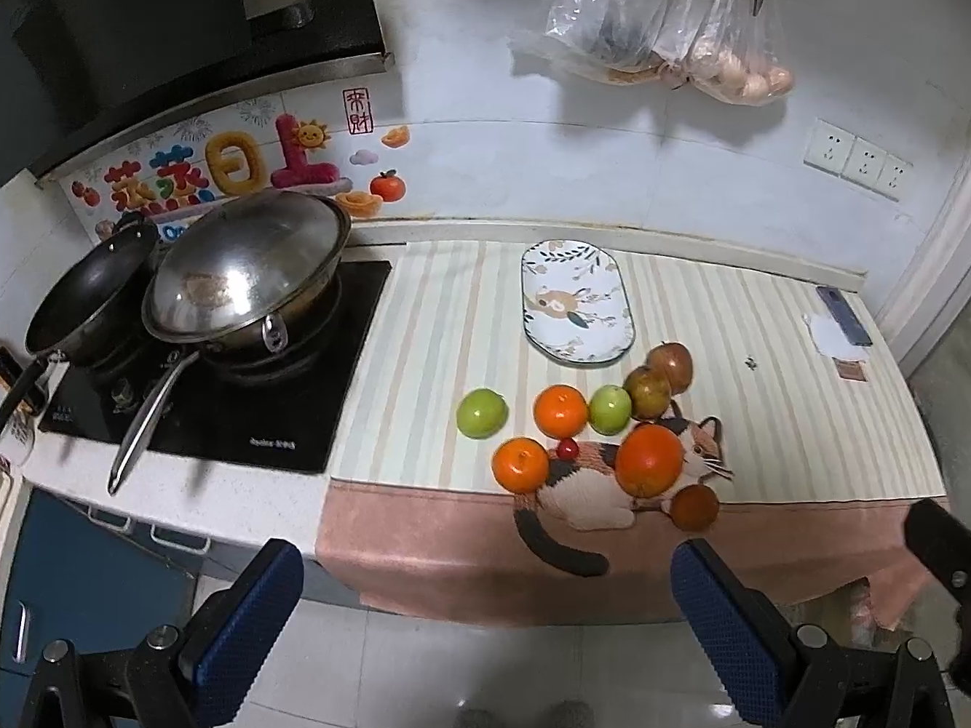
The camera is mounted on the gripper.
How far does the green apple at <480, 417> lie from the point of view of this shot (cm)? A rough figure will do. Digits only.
51
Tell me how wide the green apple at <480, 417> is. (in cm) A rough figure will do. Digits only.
5
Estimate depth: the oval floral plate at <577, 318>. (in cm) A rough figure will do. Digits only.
63
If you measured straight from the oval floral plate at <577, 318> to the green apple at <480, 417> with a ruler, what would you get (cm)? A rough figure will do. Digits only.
23
